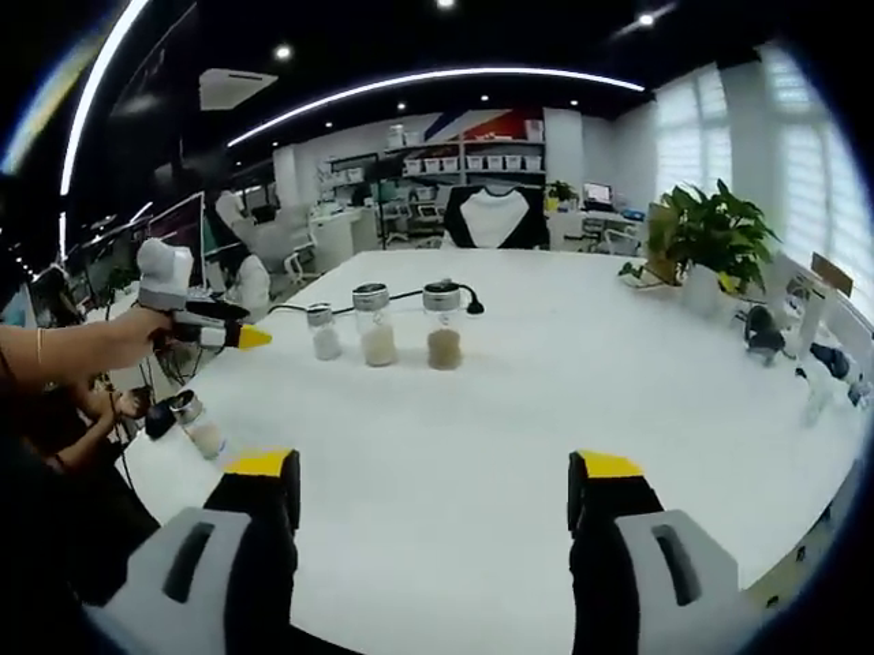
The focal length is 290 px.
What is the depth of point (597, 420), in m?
0.306
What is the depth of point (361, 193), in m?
5.010
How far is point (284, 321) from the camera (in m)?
0.634
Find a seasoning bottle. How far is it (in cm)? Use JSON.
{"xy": [372, 299], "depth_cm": 40.3}
